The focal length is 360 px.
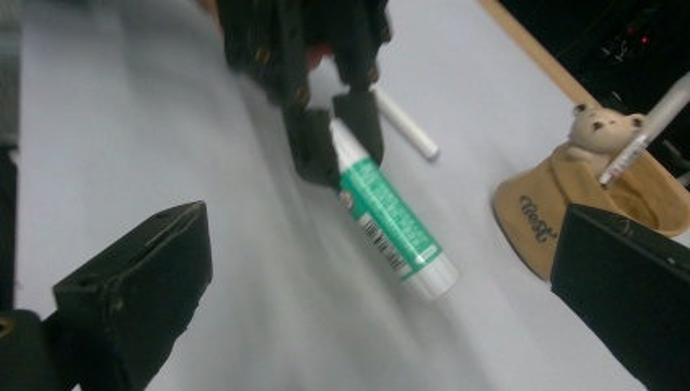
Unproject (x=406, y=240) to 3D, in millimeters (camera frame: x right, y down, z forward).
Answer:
(27, 20, 158)

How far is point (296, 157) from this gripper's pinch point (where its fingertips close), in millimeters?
71

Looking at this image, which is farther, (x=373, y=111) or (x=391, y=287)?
(x=391, y=287)

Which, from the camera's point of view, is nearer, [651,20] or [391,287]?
[391,287]

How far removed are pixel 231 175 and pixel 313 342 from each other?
0.365 feet

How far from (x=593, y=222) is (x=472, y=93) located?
0.309 metres

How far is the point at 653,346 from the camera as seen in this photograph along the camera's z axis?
65 mm

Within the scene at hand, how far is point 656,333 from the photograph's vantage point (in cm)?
6.4

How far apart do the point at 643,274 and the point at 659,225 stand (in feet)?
0.648

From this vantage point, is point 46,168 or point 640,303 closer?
point 640,303

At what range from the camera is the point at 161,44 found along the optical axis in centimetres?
26.7

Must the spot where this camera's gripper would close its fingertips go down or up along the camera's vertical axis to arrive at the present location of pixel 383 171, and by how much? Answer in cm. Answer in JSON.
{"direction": "up", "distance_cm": 2.4}

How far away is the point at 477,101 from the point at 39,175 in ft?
1.134

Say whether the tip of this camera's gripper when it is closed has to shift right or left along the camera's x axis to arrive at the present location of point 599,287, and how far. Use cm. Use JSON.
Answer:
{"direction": "right", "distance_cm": 4.6}

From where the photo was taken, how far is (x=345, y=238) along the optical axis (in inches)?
8.61

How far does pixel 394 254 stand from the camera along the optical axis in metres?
0.160

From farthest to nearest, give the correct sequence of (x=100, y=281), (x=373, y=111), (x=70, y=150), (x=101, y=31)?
(x=101, y=31)
(x=70, y=150)
(x=373, y=111)
(x=100, y=281)

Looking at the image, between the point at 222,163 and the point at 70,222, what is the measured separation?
0.274ft

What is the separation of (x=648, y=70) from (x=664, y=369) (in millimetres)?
2110

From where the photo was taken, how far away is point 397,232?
15.9cm

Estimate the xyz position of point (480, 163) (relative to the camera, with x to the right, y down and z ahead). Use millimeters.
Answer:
(115, -26, 297)

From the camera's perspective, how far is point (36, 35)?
0.781 ft

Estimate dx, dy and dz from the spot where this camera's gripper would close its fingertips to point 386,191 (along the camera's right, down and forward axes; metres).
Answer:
(0.011, -0.008, 0.052)

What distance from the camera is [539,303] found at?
9.17 inches

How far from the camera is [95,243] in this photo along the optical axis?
176 millimetres

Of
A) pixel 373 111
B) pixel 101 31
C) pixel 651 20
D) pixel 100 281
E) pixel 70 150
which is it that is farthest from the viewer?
pixel 651 20

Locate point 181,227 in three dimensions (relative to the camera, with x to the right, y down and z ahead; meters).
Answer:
(-0.035, 0.007, 0.075)
